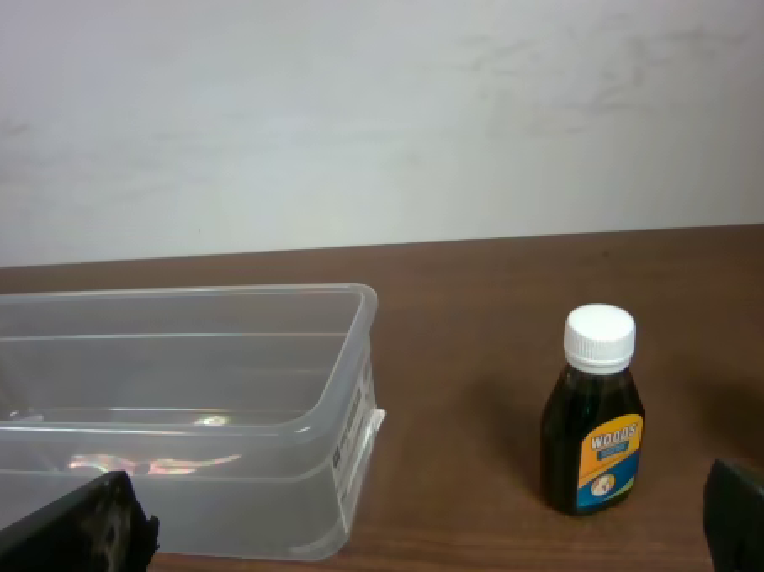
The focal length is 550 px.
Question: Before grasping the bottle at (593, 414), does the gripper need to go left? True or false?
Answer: False.

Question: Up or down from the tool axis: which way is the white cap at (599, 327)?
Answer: The gripper should go down.

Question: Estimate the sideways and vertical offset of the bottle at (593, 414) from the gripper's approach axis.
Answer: It's 8.9 cm to the right and 8.2 cm down in the gripper's frame.

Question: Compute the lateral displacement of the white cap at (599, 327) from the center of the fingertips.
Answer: 8.9 cm to the right, approximately.

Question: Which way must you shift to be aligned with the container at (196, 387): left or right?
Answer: Pretty sure it's left.

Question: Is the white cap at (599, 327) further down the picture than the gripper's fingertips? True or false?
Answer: False.

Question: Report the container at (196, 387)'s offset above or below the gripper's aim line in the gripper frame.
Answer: Go 14.8 cm down.

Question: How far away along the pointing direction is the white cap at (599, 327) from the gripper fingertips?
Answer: Roughly 14.5 cm ahead of the tips.

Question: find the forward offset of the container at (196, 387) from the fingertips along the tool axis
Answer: Roughly 25.7 cm ahead of the tips.

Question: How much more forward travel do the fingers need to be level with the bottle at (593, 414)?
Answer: I'd say 13.8 cm.

